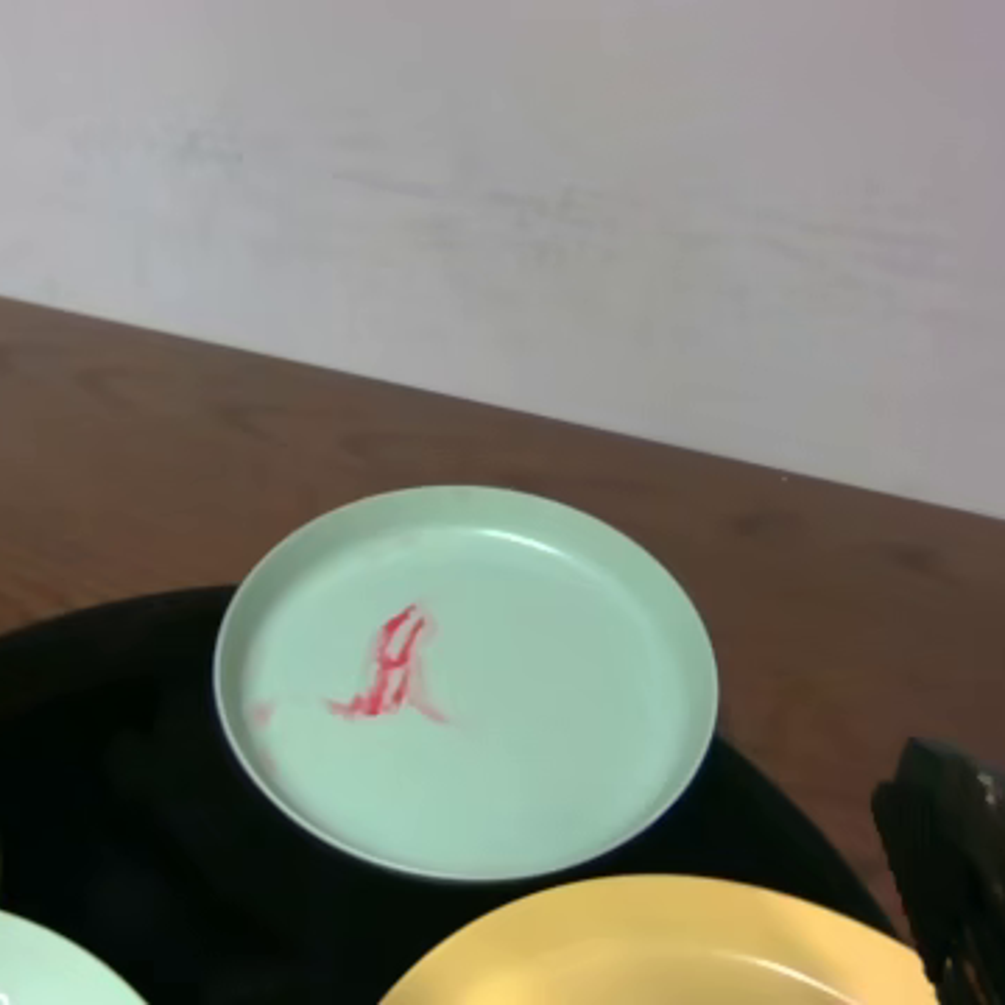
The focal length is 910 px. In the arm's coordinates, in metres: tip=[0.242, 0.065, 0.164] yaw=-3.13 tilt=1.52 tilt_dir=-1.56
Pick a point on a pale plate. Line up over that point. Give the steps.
Pale plate: at (467, 682)
Going straight down, the gripper lands: below the image
Offset right in the image ≈ 0.031 m
Offset up in the image ≈ 0.210 m
Image right, in the arm's axes = (cos(yaw), sin(yaw)) = (cos(-3.13), sin(-3.13)) = (-1.000, -0.012)
Image up, in the arm's axes = (-sin(yaw), cos(yaw)) = (0.012, -1.000)
Move = offset right × image right + offset up × image up = 0.031 × (-1.000, -0.012) + 0.210 × (0.012, -1.000) = (-0.028, -0.210) m
New position = tip + move = (0.242, 0.065) + (-0.028, -0.210) = (0.214, -0.145) m
Length of the move = √((-0.028)² + (-0.210)²) = 0.212 m
Lined up before the move (within 0.02 m)? 0.212 ≥ 0.02, so no
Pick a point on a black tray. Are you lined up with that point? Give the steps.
Black tray: at (163, 866)
Going straight down, the gripper lands: below the image
Offset right in the image ≈ -0.067 m
Offset up in the image ≈ 0.130 m
Image right, in the arm's axes = (cos(yaw), sin(yaw)) = (cos(-3.13), sin(-3.13)) = (-1.000, -0.012)
Image up, in the arm's axes = (-sin(yaw), cos(yaw)) = (0.012, -1.000)
Move = offset right × image right + offset up × image up = -0.067 × (-1.000, -0.012) + 0.130 × (0.012, -1.000) = (0.069, -0.129) m
New position = tip + move = (0.242, 0.065) + (0.069, -0.129) = (0.311, -0.064) m
Length of the move = √(0.069² + (-0.129)²) = 0.146 m
Lined up (within 0.02 m)? 0.146 ≥ 0.02, so no
